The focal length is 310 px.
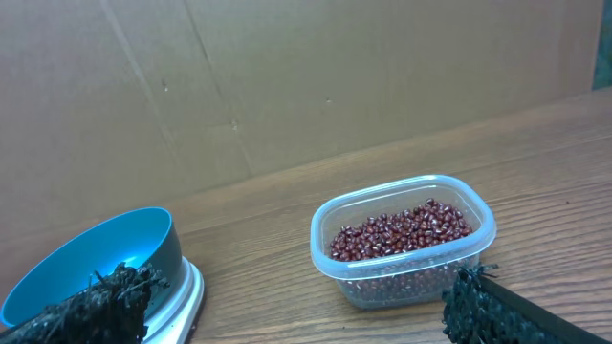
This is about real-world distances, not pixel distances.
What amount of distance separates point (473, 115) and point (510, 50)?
12.3cm

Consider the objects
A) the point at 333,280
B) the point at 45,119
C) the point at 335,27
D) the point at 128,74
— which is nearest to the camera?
the point at 333,280

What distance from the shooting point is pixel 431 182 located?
32.8 centimetres

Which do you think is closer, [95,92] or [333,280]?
[333,280]

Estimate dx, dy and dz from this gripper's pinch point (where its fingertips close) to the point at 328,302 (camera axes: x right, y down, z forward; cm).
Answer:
(2.6, 10.0, 22.1)

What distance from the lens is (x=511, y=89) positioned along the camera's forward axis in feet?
1.869

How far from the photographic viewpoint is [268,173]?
0.657 m

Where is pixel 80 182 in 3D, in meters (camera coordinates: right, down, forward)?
(-0.495, 0.026, 0.684)

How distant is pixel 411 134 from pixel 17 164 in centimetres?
84.2

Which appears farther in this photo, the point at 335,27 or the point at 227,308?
the point at 335,27

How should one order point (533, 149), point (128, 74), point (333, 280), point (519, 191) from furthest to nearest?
point (128, 74)
point (533, 149)
point (519, 191)
point (333, 280)

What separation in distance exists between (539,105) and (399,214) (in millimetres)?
431

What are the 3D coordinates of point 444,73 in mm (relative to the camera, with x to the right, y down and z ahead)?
(256, -177, 562)

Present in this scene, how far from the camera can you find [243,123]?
2.025 ft

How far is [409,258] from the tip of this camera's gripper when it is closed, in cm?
17.4

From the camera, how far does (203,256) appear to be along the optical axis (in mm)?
452

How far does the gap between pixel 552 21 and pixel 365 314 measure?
1.893 feet

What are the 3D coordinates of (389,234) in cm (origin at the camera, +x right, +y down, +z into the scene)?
(8.8, 6.5, 31.5)

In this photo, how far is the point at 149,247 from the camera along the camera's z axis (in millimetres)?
406

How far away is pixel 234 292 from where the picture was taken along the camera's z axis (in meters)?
0.368

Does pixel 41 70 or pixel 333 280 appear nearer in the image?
pixel 333 280

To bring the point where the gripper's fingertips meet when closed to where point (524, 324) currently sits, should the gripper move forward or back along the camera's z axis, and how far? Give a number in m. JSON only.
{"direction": "back", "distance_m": 0.029}

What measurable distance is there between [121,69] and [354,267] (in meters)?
0.573

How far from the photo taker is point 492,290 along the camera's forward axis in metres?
0.078

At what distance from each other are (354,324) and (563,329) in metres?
0.251

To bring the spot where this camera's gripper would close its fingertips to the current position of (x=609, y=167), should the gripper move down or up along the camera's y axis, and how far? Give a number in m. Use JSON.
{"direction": "up", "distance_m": 0.038}

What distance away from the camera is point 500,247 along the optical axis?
0.313 metres
